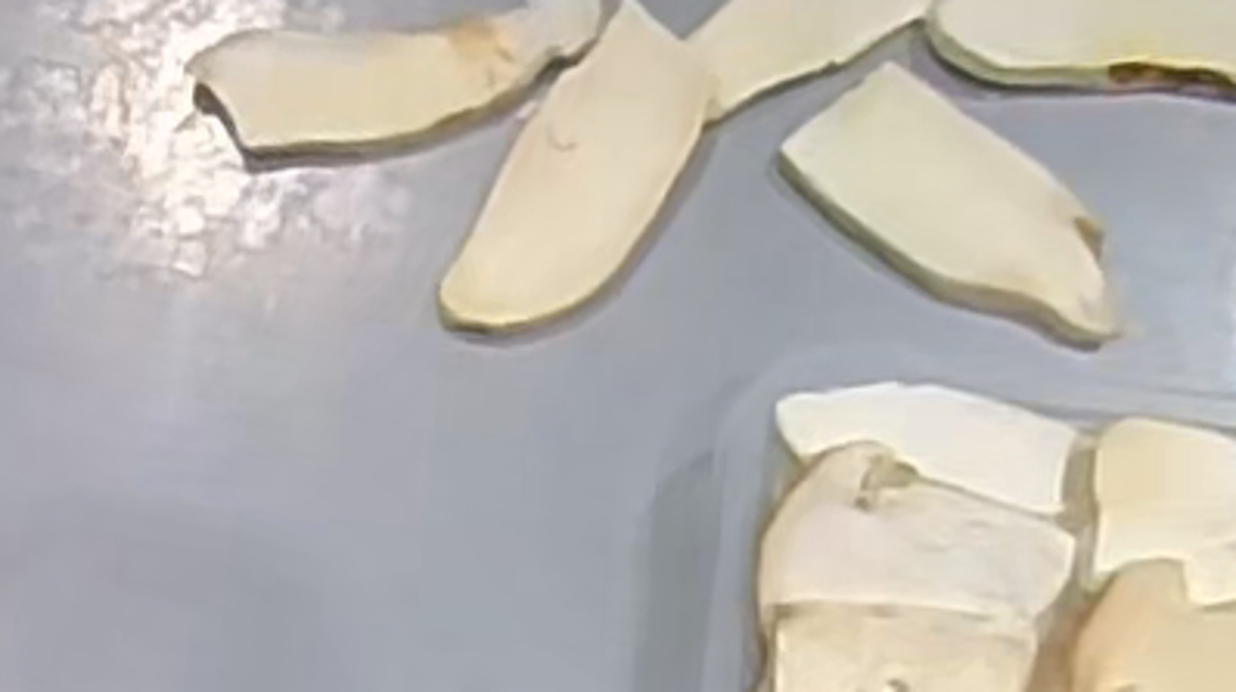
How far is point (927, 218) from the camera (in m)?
0.285
